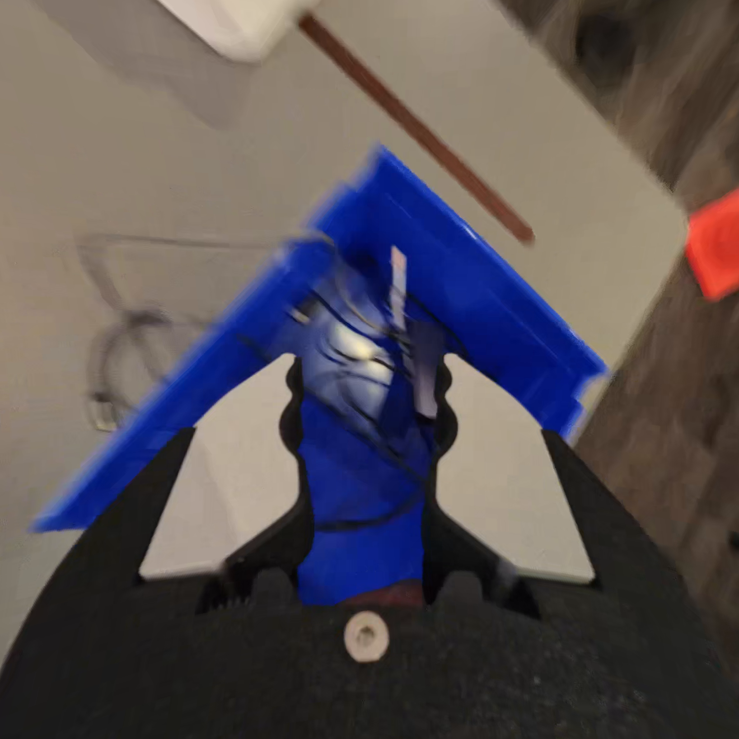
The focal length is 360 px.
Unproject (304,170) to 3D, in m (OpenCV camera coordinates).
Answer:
(-0.055, -0.169, 0.319)

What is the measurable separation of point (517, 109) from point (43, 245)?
43.4 centimetres

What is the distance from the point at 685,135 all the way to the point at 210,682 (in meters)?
2.091

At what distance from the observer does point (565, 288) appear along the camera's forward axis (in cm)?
37.7

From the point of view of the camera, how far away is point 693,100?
146.6 cm

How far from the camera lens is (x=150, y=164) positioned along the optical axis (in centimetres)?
28.9

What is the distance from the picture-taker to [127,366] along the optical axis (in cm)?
27.4

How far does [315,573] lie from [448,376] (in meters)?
0.252

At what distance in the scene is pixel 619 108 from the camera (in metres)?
1.373

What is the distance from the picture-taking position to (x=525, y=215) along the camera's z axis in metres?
0.371

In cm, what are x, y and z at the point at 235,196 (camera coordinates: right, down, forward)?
(-10.9, -14.0, 30.4)

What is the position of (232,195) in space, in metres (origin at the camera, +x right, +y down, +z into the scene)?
(-0.111, -0.141, 0.303)

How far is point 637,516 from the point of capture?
1.245 m

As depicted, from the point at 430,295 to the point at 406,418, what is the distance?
109 millimetres

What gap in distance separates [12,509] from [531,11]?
6.166 ft

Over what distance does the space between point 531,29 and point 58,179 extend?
5.421 feet

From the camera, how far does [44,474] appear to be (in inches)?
10.03

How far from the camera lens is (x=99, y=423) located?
0.873ft
